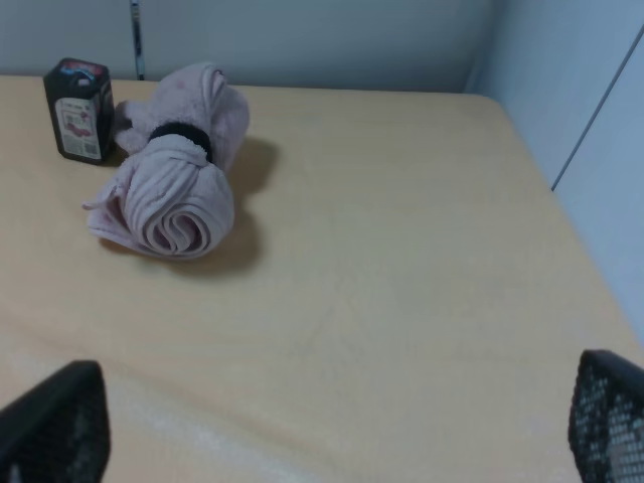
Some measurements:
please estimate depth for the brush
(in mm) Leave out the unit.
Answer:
not found
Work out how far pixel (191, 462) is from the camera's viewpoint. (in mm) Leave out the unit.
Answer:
376
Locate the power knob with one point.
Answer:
not in frame
